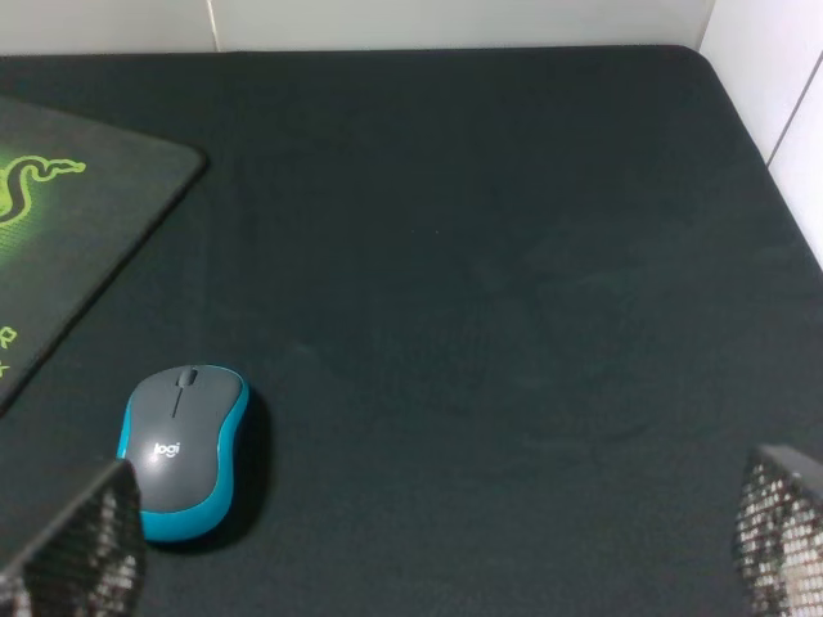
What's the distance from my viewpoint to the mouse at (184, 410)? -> 37.8 cm
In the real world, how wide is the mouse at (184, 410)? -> 5.3 cm
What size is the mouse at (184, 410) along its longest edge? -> 8.7 cm
